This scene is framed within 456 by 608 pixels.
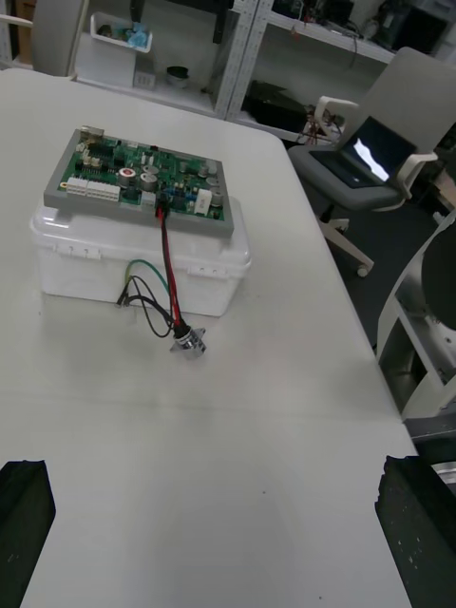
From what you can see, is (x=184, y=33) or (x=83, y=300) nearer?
(x=83, y=300)

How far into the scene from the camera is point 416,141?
1.62 m

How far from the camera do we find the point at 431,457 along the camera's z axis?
1.817 ft

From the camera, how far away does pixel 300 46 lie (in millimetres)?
2701

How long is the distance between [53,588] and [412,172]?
1.75 meters

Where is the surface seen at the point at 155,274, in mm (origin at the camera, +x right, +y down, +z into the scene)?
(-80, -33, 428)

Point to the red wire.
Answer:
(173,288)

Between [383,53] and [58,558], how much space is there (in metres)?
3.12

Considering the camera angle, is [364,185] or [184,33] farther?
[184,33]

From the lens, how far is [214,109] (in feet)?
8.86

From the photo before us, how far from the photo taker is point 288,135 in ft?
9.30

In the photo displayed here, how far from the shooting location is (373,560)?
13.83 inches

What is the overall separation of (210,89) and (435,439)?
298.5 cm

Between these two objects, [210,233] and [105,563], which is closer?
[105,563]

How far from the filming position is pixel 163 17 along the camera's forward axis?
251.8 centimetres

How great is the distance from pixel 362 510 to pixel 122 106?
98.4cm

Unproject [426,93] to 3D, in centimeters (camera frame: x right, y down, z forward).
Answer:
(86.3, -89.8, 158.0)

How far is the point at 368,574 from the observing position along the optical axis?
34.1cm
